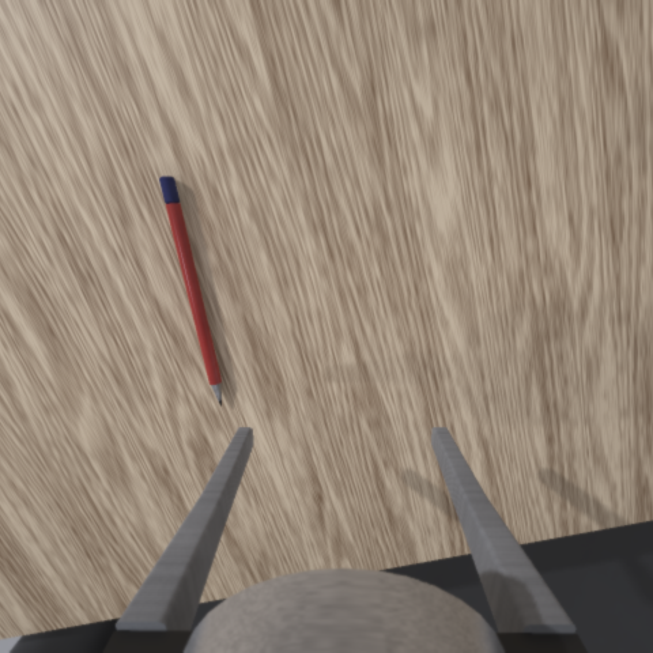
Input: What's the fingertip-to-target distance if the target is the pen at column 191, row 282 in mm? A rough figure will do. Just the number.
Output: 120
Input: Gripper pointing at point column 163, row 373 with under 50mm of offset from its axis?
Output: no
Input: How far apart are the fingertips and point column 607, row 489 in mm? A rough figure will do. Just the number.
Output: 211
Input: What is the remaining forward travel for the fingers to reach point column 163, row 373 in mm? A rough figure will do. Just the number.
Output: 60
